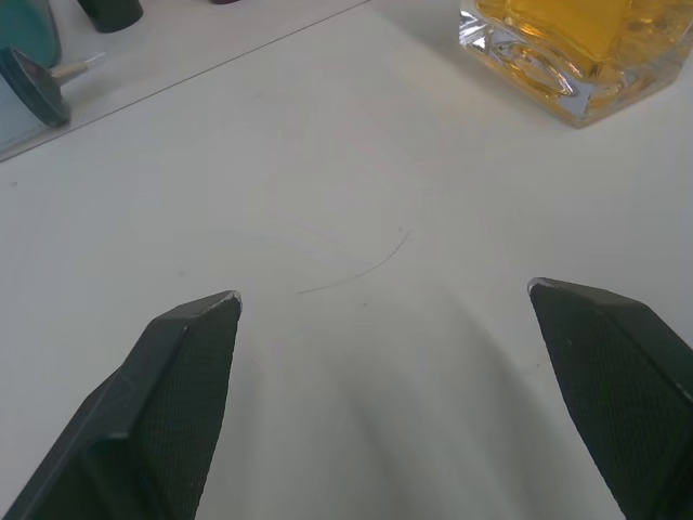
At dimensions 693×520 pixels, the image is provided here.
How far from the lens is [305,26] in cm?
26.4

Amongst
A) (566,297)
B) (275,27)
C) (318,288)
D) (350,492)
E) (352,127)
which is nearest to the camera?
(566,297)

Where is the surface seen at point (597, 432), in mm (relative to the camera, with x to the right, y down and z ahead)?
(44, 30, 74)

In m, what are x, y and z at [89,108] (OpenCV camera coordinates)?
(-0.153, -0.090, 0.252)

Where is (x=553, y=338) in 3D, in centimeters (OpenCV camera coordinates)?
(4.4, 1.6, 8.9)

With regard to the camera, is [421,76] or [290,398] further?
[421,76]

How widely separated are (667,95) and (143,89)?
10.62 inches

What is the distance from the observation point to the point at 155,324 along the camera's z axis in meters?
0.075

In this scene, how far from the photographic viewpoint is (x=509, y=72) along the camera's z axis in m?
0.199

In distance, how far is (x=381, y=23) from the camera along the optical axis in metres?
0.249

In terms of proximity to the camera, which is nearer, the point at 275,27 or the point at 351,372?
the point at 351,372

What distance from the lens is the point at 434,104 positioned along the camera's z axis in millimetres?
197

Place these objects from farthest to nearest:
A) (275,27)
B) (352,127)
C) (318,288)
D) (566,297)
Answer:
(275,27) > (352,127) > (318,288) > (566,297)

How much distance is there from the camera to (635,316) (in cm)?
7.1

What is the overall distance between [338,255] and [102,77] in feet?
0.745

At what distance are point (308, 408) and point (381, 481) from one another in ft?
0.091

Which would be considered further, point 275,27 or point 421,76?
point 275,27

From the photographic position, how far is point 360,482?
0.109m

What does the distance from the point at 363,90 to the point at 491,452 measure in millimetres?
171

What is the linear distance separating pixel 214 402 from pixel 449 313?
7.9cm

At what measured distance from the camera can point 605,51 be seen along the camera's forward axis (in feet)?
0.517

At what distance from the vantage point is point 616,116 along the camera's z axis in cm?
17.5

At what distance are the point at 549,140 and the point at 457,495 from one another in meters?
0.139
